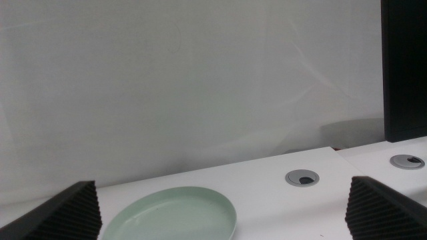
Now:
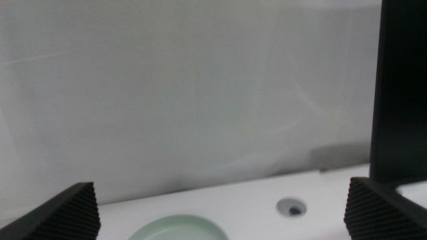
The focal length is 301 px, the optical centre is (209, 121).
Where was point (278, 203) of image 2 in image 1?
[287, 175]
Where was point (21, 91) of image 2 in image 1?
[14, 61]
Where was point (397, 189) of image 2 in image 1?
[418, 157]
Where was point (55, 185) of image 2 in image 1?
[50, 166]
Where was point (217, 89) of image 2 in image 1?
[216, 57]
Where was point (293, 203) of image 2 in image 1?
[303, 175]
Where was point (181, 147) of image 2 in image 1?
[181, 122]
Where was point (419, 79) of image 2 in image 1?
out of view
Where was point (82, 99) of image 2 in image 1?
[76, 69]
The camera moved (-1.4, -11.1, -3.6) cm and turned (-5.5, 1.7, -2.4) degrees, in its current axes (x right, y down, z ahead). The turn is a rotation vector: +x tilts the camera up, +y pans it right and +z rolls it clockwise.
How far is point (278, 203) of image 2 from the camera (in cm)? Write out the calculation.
In image 1: (287, 175)
Lens distortion: small
Without the rotation = (287, 175) rotated by (5.5, -1.7, 2.4) degrees = (275, 148)
Parallax in y = 148 - 203 = -55 px
Pixels from centre = 148 - 121 = 27 px
Depth = (focal length * move down - pixels from centre * move ahead) / parallax = (301 * (-11.1) - 27 * (-3.6)) / (-55) = (-3341.1 - (-97.2)) / (-55) = -3243.9 / (-55) = 59.0 cm
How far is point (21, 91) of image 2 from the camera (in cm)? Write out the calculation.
In image 1: (14, 61)
Lens distortion: small
Without the rotation = (14, 61) rotated by (5.5, -1.7, 2.4) degrees = (-1, 20)
Parallax in y = 20 - 91 = -71 px
Pixels from centre = 20 - 121 = -101 px
Depth = (focal length * move down - pixels from centre * move ahead) / parallax = (301 * (-11.1) - (-101) * (-3.6)) / (-71) = (-3341.1 - 363.6) / (-71) = -3704.7 / (-71) = 52.2 cm
